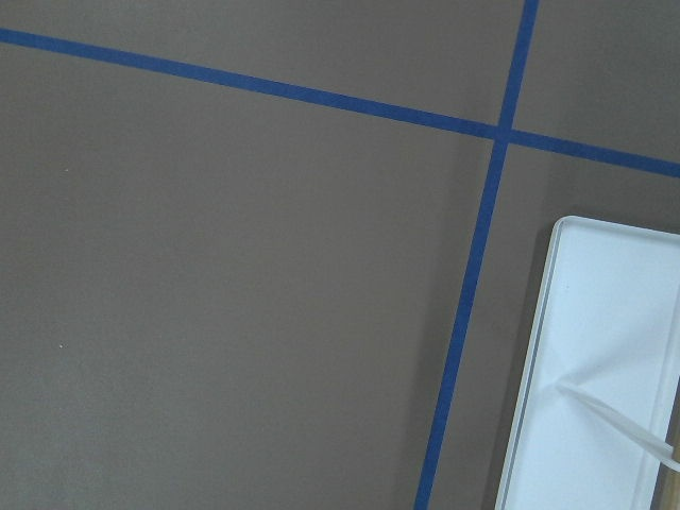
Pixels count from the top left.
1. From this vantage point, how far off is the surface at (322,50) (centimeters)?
35.1 centimeters.
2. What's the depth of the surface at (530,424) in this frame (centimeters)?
35.5 centimeters.
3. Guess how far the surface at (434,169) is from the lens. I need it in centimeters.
35.2 centimeters.
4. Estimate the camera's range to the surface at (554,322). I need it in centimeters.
35.2 centimeters.
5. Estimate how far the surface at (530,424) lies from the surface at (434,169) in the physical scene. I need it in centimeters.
19.6 centimeters.
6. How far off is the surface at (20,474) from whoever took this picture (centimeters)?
36.9 centimeters.
